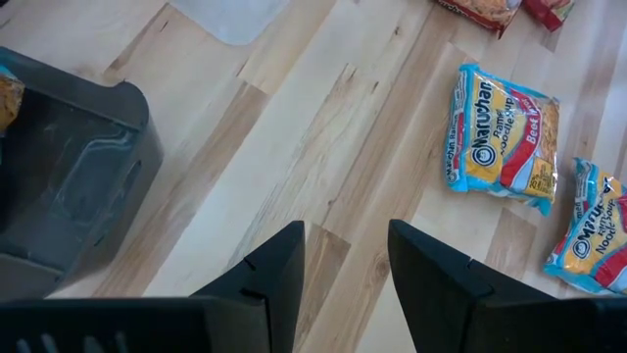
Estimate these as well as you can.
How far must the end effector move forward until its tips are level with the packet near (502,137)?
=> 20.4 centimeters
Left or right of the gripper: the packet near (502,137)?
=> right
